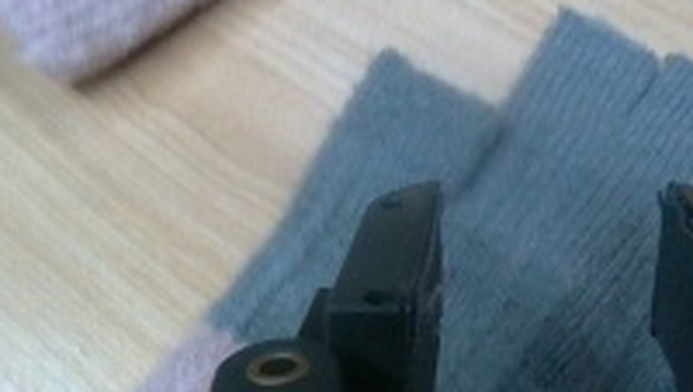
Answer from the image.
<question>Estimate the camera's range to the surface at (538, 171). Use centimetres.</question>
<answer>around 14.3 cm</answer>
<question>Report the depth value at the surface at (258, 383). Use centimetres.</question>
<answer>around 6.8 cm</answer>
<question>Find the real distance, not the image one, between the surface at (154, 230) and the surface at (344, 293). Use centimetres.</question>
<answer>around 9.6 cm</answer>
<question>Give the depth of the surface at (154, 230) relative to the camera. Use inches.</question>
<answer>around 6.4 in</answer>
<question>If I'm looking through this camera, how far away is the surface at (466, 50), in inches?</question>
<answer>around 6.7 in</answer>
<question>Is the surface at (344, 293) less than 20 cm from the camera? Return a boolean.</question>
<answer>true</answer>
